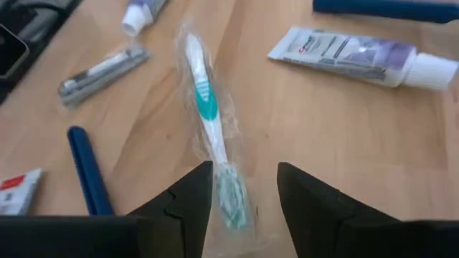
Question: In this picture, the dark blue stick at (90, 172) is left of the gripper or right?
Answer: left

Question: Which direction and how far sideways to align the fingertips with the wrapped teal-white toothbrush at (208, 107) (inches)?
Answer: 0.9 in to the left

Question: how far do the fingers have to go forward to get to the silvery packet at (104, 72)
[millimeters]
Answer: 97 mm

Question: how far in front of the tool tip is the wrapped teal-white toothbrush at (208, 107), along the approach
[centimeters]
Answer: 4.9 cm

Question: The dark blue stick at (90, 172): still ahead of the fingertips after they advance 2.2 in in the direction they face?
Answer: no

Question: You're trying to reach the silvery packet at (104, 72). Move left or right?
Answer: left

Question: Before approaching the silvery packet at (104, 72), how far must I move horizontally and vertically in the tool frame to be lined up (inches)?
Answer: 4.4 in to the left and 1.3 in up

